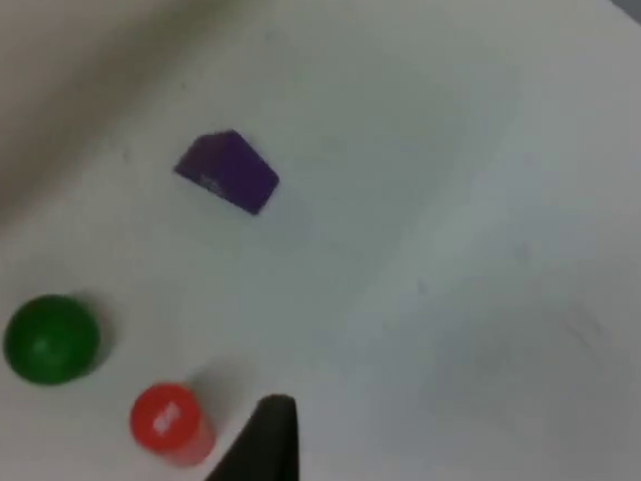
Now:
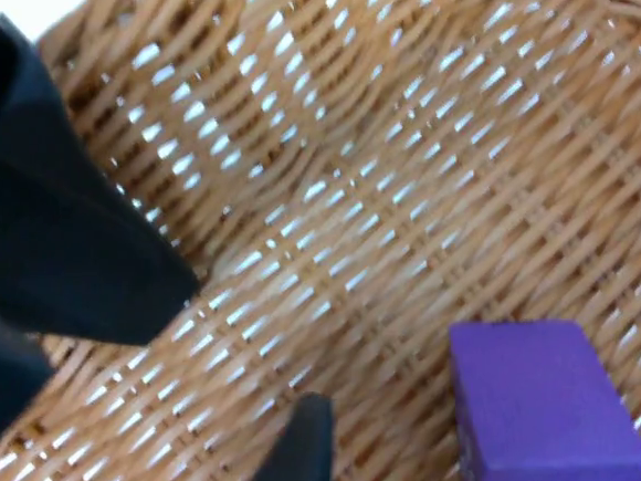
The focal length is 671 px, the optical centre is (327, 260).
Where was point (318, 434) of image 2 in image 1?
on the gripper
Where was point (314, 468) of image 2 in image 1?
on the gripper
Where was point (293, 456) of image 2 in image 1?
on the gripper
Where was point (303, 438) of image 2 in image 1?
on the gripper
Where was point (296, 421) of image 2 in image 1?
on the gripper
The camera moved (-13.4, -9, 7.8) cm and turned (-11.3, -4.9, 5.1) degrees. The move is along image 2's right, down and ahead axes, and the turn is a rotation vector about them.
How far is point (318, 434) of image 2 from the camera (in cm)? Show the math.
In image 1: it moves with the camera, so can't triangulate
Depth ≈ 9.8 cm
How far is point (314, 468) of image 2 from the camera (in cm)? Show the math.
In image 1: it moves with the camera, so can't triangulate
Depth ≈ 8.7 cm
